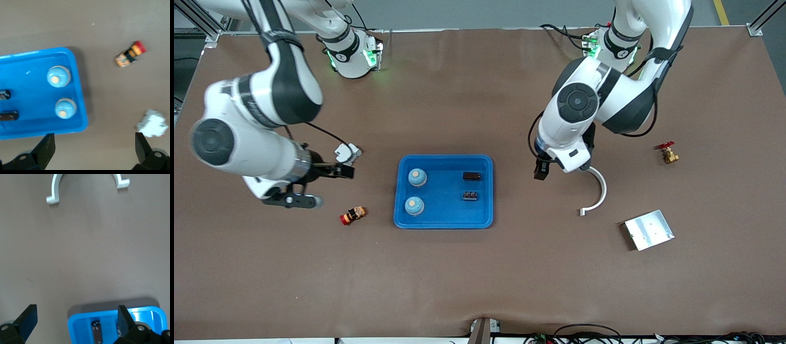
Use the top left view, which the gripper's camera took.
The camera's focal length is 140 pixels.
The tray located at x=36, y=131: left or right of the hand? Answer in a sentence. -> To line up with the tray located at x=36, y=131, the gripper must shift left.
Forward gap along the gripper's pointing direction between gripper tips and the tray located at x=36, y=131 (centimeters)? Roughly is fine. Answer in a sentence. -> Along the gripper's pointing direction, the tray located at x=36, y=131 lies ahead of the fingertips by 28 cm.
